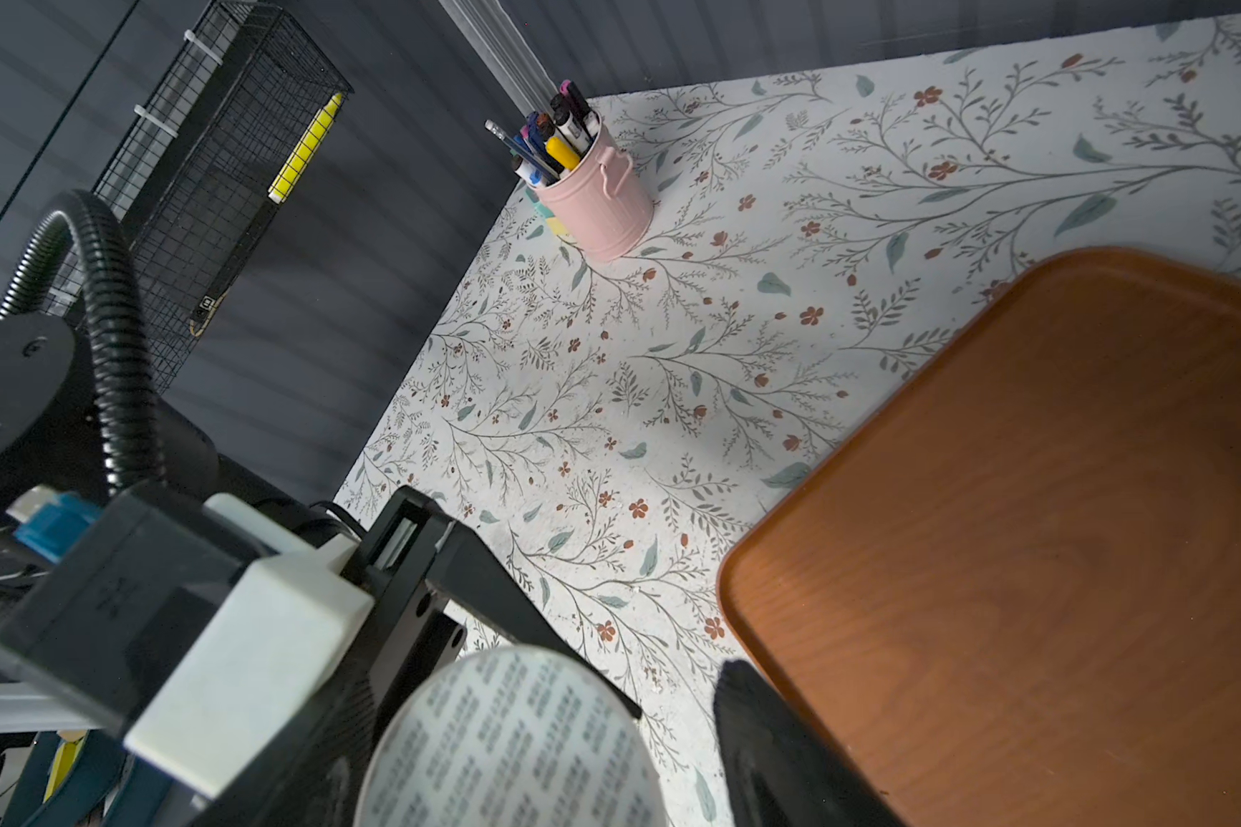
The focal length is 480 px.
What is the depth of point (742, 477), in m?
0.37
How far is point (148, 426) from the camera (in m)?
0.11
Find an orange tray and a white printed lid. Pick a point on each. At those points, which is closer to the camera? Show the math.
Orange tray: at (994, 594), depth ≈ 25.8 cm
White printed lid: at (511, 765), depth ≈ 8.5 cm
Comparison: 8.5 < 25.8
Closer: white printed lid
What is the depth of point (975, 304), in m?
0.32
